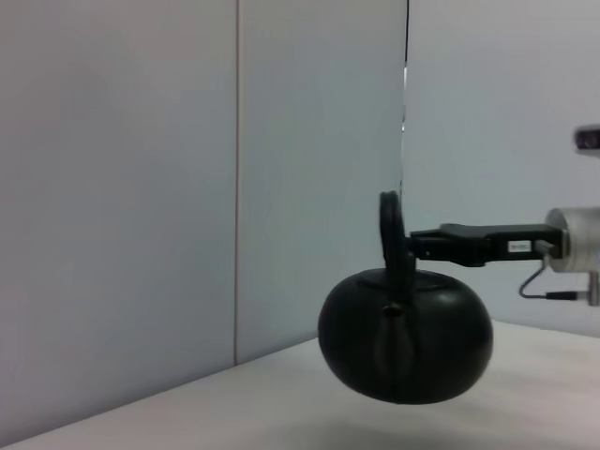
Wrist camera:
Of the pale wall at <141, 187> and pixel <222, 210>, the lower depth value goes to the pale wall at <141, 187>.
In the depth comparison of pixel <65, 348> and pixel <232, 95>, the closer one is pixel <65, 348>.
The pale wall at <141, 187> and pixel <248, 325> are 22.4 cm apart.
